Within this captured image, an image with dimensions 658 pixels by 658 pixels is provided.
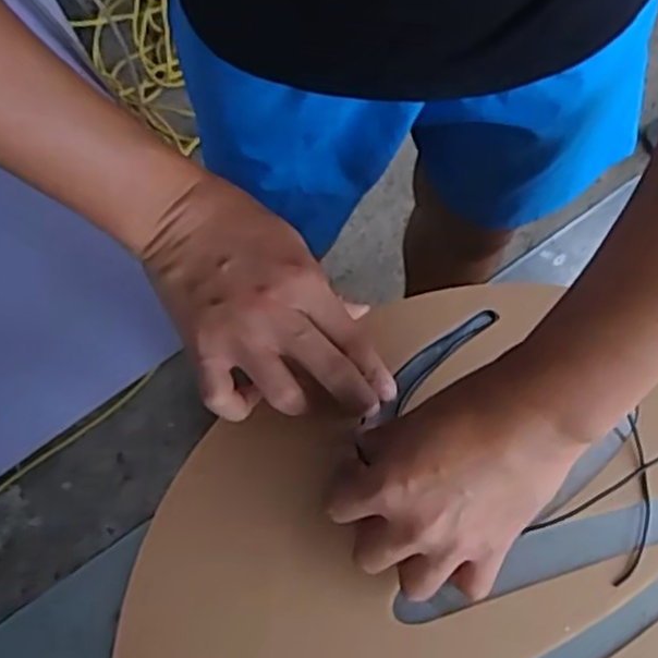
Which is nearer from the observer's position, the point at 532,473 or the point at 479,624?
the point at 532,473

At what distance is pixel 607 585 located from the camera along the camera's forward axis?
0.426 m

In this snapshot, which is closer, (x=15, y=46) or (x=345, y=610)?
(x=15, y=46)

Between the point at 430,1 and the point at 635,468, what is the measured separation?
0.994 feet

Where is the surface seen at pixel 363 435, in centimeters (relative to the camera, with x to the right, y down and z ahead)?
(2.2, 6.3, 46.3)

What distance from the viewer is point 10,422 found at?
4.241ft

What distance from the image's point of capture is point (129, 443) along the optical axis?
1.245 metres

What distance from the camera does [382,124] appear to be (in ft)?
2.037

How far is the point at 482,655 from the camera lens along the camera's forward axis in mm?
420

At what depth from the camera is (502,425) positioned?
0.361m

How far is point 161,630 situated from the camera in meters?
0.438

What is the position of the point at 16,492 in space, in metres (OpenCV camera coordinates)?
(-0.461, 0.250, 1.240)

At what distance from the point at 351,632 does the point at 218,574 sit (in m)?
0.082

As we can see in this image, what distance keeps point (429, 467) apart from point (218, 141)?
0.384 metres

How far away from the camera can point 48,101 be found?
0.407 metres

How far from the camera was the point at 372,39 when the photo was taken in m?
0.514

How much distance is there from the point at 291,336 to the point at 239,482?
96 mm

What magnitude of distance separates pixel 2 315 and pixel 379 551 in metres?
1.040

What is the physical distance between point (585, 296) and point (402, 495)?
127 millimetres

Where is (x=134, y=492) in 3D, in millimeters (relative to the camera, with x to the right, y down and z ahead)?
(-284, 248, 1210)
